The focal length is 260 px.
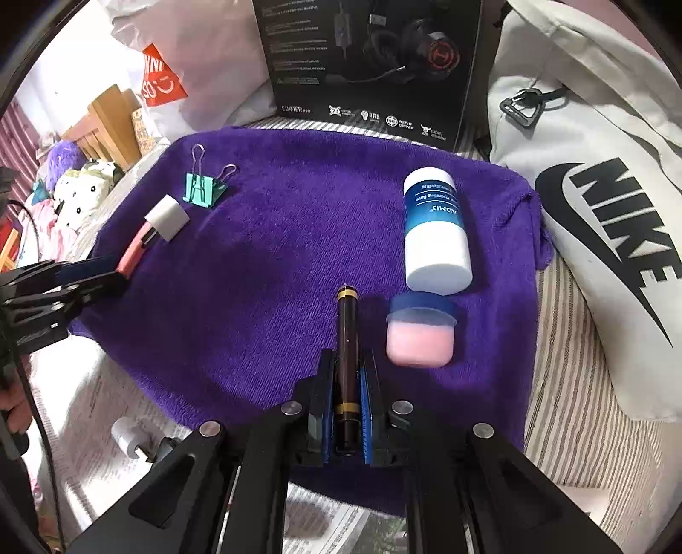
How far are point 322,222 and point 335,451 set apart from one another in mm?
141

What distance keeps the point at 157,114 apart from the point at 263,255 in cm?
27.1

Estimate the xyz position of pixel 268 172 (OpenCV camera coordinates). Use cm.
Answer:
(-6.8, -10.3, 20.5)

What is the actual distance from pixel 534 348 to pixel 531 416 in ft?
0.181

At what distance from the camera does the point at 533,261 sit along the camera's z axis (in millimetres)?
120

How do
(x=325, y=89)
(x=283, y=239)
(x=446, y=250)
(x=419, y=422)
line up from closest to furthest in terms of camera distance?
(x=419, y=422), (x=446, y=250), (x=283, y=239), (x=325, y=89)

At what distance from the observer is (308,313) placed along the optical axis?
148 mm

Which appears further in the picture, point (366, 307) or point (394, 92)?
point (394, 92)

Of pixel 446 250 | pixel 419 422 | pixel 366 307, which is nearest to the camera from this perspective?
pixel 419 422

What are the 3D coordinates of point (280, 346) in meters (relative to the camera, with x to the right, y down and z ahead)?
(-0.037, 0.031, 0.140)

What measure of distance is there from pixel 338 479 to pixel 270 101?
1.195 feet

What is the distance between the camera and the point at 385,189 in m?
0.184

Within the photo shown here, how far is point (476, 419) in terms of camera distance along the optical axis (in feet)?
0.351

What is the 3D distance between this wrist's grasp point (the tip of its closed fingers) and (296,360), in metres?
0.029

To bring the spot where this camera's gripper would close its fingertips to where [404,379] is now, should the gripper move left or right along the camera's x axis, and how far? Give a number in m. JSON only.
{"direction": "right", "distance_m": 0.029}

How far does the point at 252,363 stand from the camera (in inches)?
5.36

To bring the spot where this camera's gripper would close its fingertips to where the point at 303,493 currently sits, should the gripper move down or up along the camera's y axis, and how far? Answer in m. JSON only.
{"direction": "down", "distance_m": 0.070}

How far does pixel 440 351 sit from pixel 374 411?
0.052 meters

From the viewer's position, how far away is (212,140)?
0.669 feet

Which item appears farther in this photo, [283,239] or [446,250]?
[283,239]

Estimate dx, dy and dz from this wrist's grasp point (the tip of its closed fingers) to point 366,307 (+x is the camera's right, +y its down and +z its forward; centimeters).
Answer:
(1.0, -2.7, 1.8)

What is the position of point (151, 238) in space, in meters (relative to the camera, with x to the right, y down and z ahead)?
(-0.170, -0.045, 0.179)

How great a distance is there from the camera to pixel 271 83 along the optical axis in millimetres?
221

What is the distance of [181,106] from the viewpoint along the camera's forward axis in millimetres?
198

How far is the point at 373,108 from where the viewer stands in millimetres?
212

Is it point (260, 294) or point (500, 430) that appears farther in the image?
point (260, 294)

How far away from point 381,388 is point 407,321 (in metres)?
0.040
